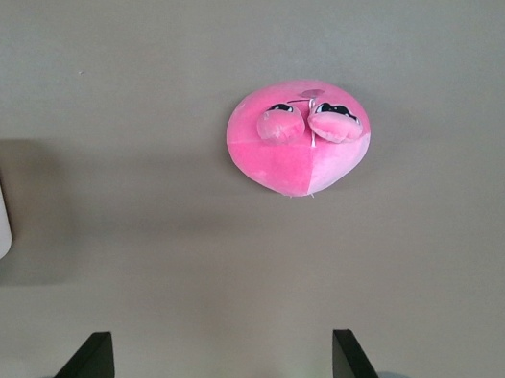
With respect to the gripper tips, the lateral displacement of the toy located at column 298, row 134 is 0.06 metres to the right.
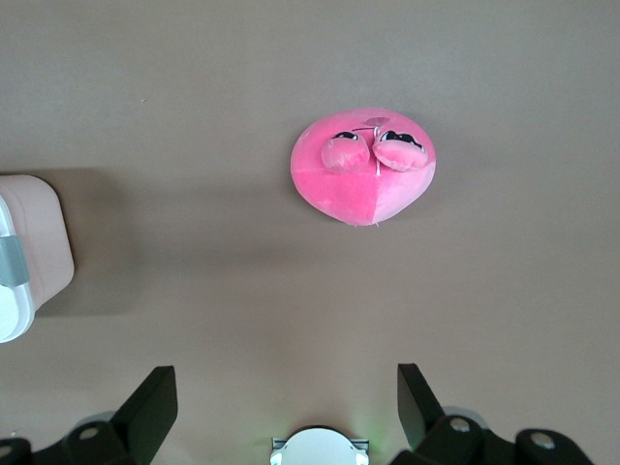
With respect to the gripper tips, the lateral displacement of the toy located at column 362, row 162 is 0.06 metres to the right.
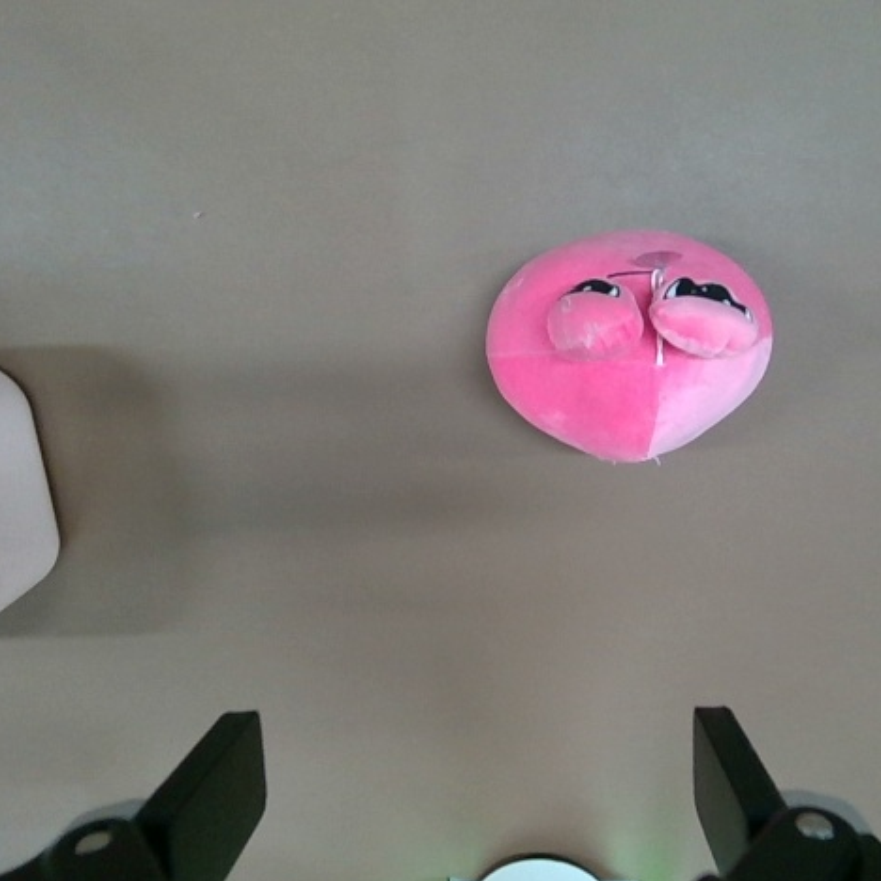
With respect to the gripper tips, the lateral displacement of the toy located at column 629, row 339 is 0.07 metres to the right.
